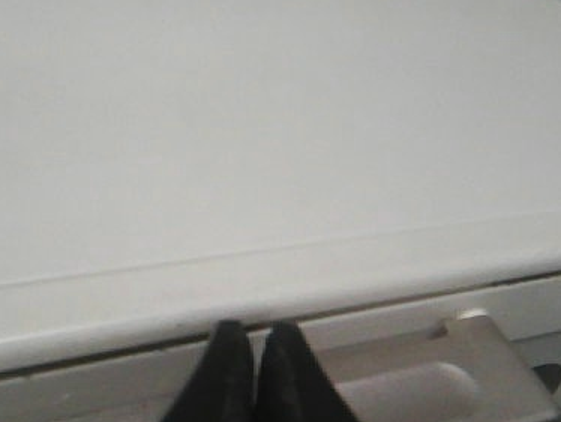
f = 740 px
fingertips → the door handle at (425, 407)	3.8 cm.
